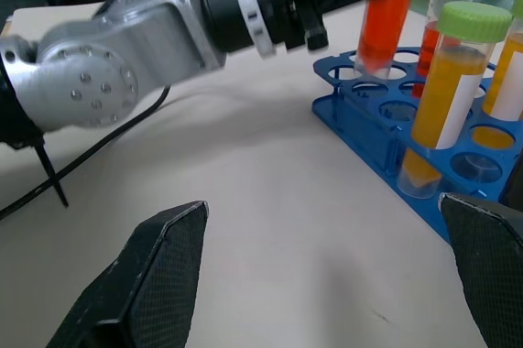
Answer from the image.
What's the actual width across the light green cap at 464,20? Reply in plain English.
Probably around 3.4 centimetres.
Depth reading at the light green cap at 464,20? Reply in plain English.
It's roughly 18.3 centimetres from the lens.
